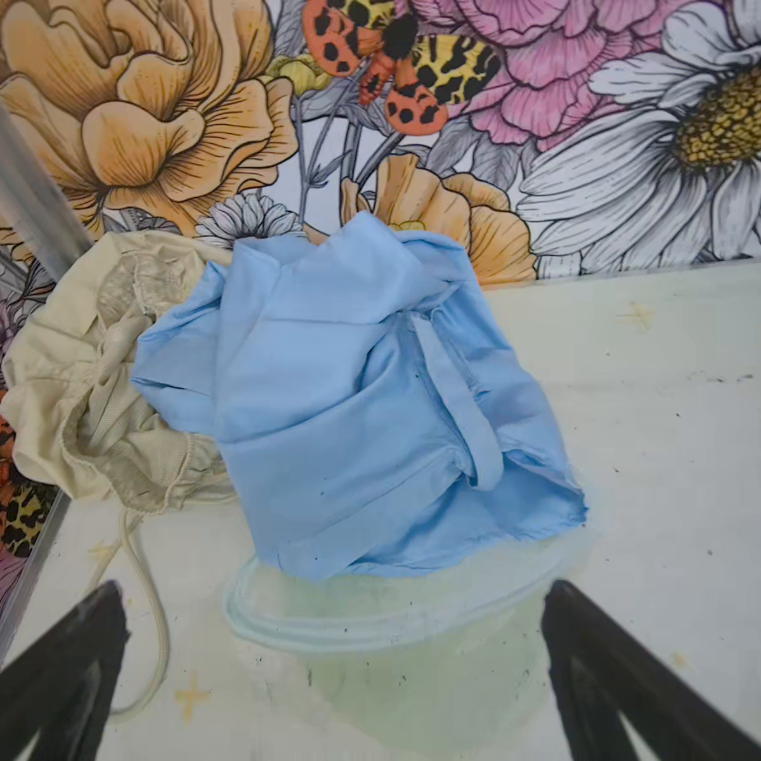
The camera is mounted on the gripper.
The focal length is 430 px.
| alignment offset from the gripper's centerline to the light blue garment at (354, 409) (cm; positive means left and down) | -1.2, +5.5 |
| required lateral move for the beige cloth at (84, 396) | left |
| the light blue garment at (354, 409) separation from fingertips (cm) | 17.8 |
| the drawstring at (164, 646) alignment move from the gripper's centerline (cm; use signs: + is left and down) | +12.0, +20.8 |
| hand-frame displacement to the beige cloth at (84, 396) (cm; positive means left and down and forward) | +21.4, +9.6, +25.8 |
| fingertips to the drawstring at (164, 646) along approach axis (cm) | 12.5 |
